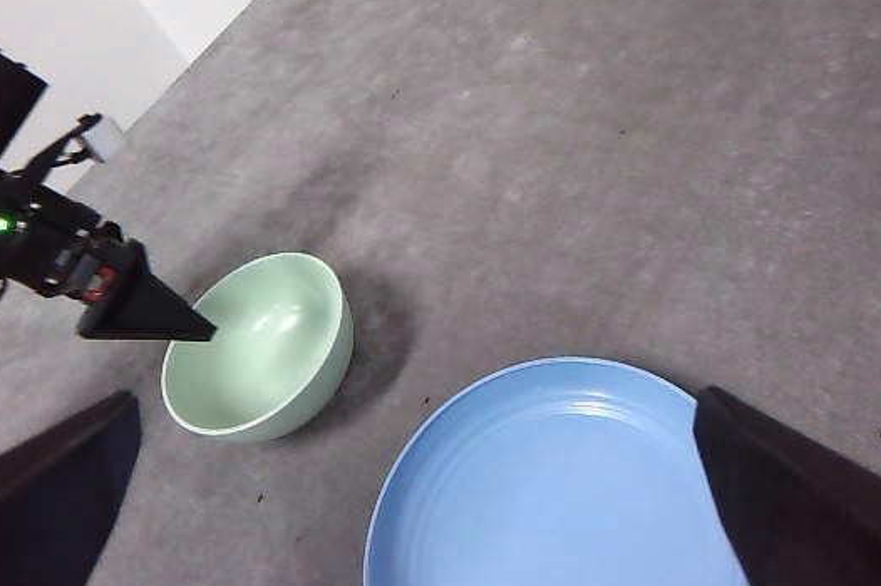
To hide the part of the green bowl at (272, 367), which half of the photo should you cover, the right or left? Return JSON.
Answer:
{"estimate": "left"}
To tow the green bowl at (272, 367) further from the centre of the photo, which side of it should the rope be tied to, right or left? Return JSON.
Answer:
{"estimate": "left"}
